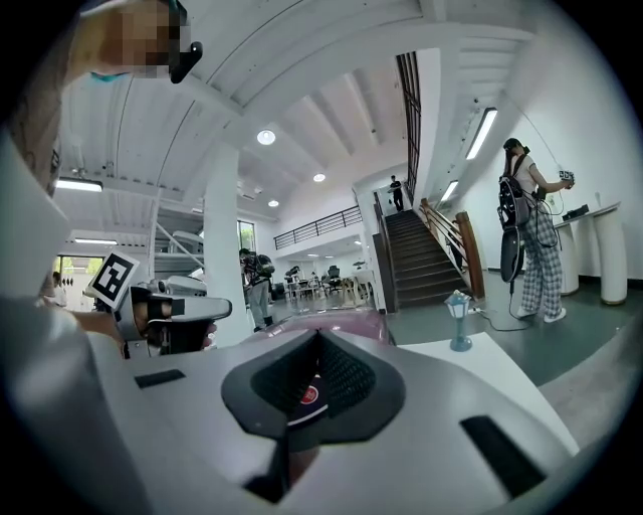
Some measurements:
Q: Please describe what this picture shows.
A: A fisheye view from a gripper shows a spacious, white-walled indoor area with several people in it, some of them wearing backpacks or holding equipment.
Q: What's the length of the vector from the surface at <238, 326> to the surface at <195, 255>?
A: 0.74 metres.
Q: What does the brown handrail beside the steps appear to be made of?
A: The handrail appears to be made of wood.
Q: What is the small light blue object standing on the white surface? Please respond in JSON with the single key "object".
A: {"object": "lantern-shaped ornament"}
